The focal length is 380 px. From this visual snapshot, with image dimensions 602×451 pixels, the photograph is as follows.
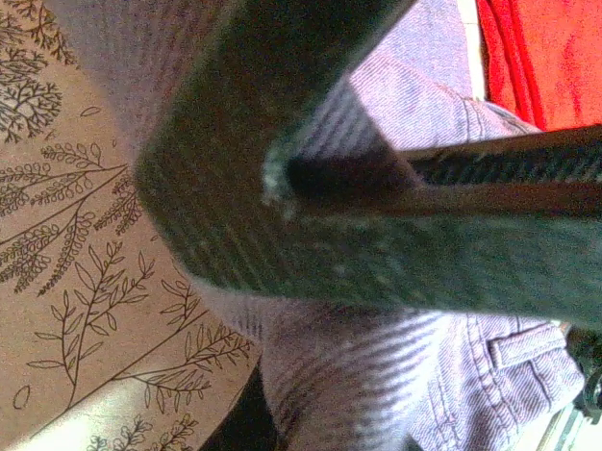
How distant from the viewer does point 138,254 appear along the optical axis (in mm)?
128

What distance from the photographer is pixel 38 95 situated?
11.5 centimetres

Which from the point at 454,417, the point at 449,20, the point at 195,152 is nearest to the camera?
the point at 195,152

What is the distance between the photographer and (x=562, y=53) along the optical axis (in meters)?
0.310

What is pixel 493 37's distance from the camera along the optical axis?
0.873ft

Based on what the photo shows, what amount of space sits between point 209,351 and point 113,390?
1.30 inches

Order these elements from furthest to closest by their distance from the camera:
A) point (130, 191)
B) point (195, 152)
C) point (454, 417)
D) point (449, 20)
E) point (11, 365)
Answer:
point (449, 20), point (454, 417), point (130, 191), point (11, 365), point (195, 152)

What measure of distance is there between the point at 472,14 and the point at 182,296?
0.902 feet

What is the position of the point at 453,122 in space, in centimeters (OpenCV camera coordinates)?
(5.8, -3.9, 14.2)

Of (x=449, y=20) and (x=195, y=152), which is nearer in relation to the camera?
(x=195, y=152)

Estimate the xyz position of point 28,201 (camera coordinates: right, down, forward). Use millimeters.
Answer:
(-82, -7, 111)

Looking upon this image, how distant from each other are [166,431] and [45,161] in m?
0.098

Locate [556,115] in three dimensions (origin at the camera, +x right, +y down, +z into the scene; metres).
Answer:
(0.199, -0.086, 0.289)

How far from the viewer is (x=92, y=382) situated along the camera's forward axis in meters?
0.117

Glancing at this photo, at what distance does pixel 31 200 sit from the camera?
112 mm

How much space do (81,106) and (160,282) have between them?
64 millimetres

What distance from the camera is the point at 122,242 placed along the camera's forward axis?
12.5cm

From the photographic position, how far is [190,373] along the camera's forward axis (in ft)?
0.442

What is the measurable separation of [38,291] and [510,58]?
30.8 centimetres

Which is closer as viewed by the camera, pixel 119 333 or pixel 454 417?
pixel 119 333

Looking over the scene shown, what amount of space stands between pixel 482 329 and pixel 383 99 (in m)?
0.136

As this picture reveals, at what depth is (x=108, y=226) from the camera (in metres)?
0.123
